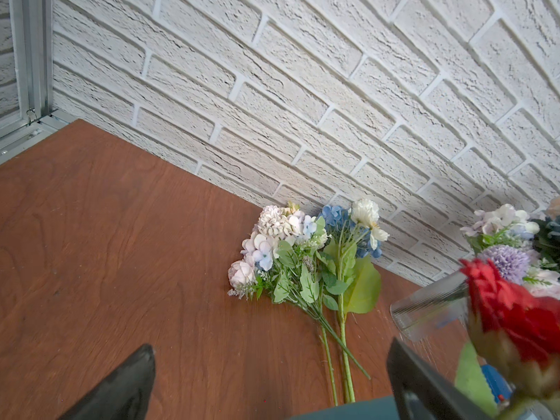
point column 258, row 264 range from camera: 14.5 in.
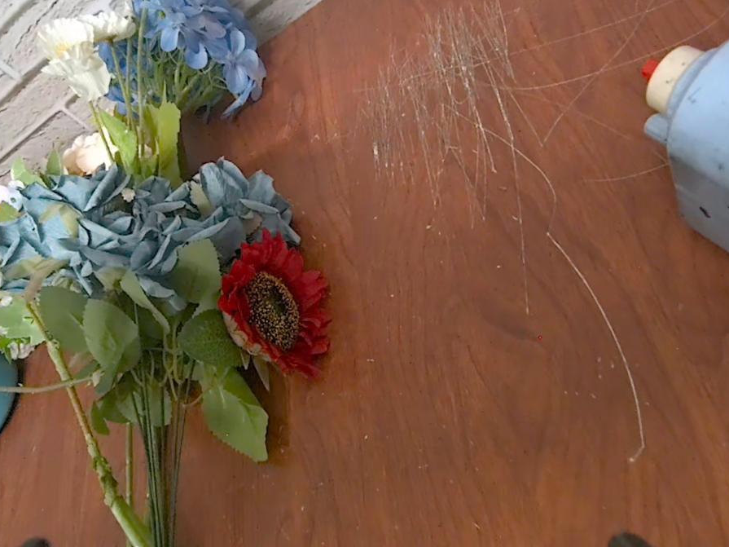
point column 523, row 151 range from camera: 13.0 in.
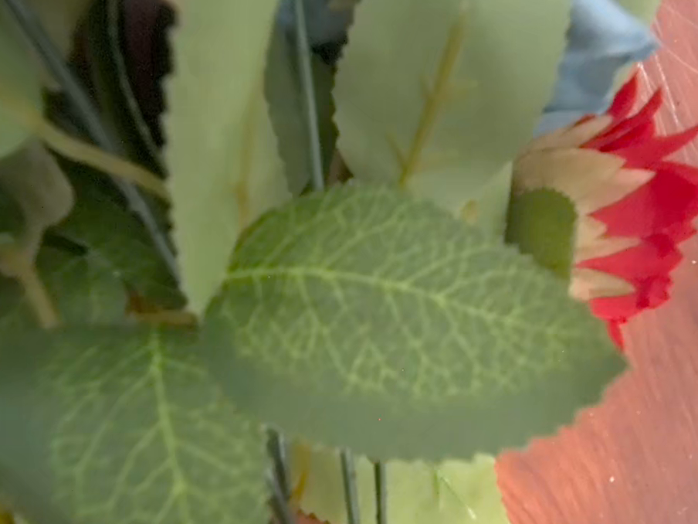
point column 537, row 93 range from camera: 3.0 in.
